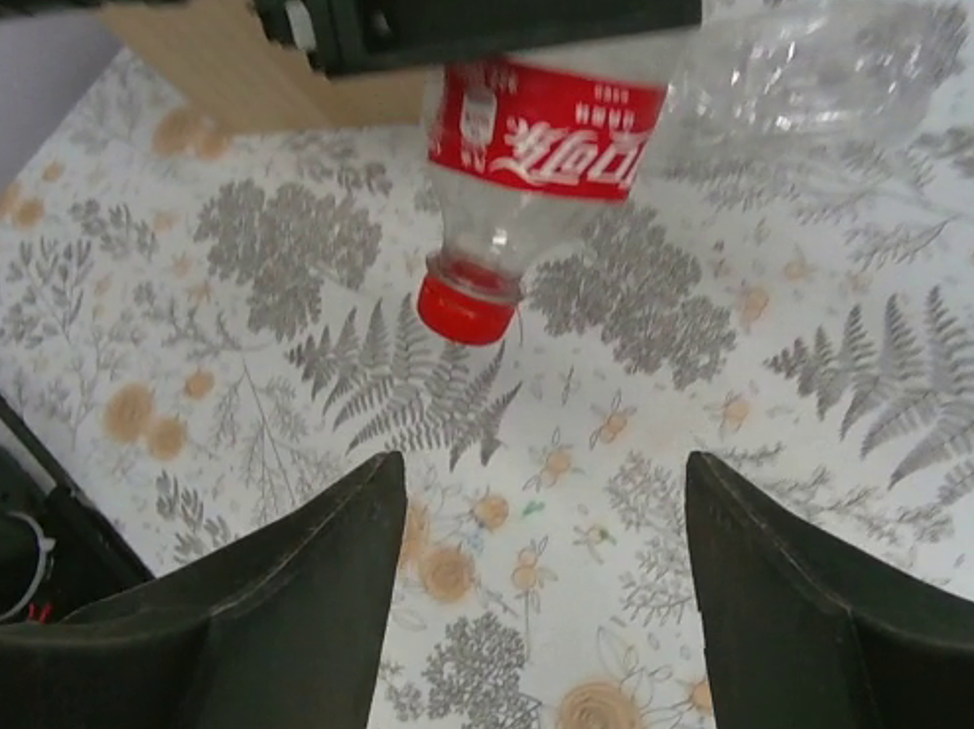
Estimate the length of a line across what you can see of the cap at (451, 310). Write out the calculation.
Real span ≈ 2.9 cm
Opposite edges: (418, 297), (506, 332)
Span in the image = √((506 - 418)² + (332 - 297)²) = 95 px
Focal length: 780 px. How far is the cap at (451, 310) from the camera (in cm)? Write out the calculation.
Distance from the camera = focal length × real span / span in the image = 780 × 2.9 / 95 = 23.8 cm
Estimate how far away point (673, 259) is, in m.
0.420
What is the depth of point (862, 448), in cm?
36.1
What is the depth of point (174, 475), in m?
0.474
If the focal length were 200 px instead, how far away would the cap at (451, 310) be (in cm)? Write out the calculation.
Distance from the camera = focal length × real span / span in the image = 200 × 2.9 / 95 = 6.1 cm
